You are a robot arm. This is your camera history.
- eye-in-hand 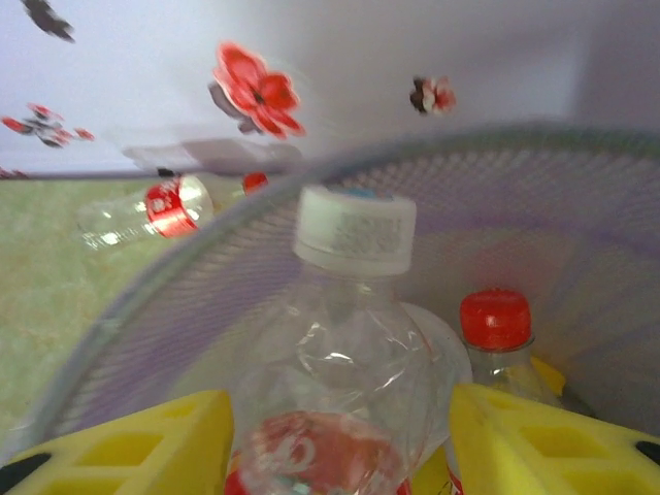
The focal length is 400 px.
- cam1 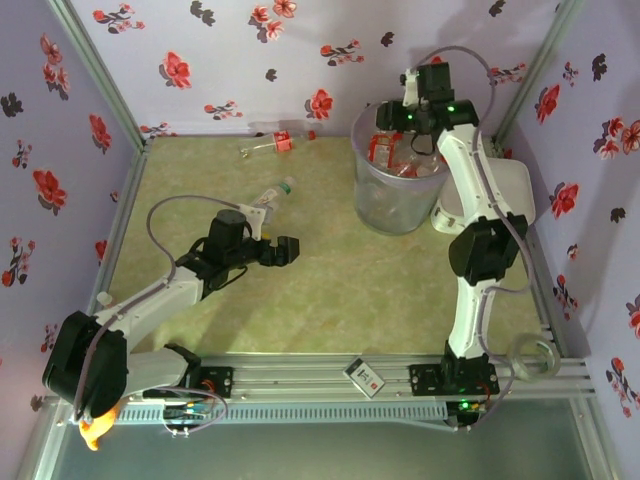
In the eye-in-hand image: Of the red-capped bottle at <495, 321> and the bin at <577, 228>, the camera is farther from the red-capped bottle.
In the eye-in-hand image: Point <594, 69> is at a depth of 11 in.
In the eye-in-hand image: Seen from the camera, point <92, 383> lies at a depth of 5 in.
